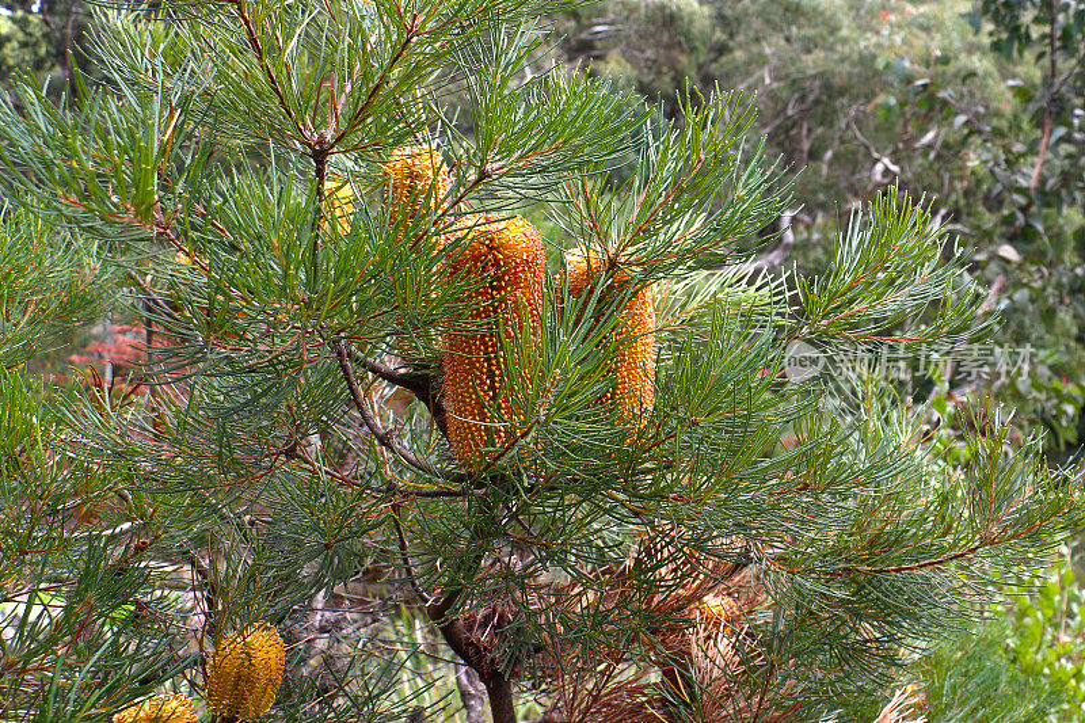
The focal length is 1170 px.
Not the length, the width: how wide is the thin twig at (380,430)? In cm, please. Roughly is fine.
about 1 centimetre
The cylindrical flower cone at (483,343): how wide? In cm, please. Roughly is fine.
about 6 centimetres
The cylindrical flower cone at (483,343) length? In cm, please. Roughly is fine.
about 16 centimetres
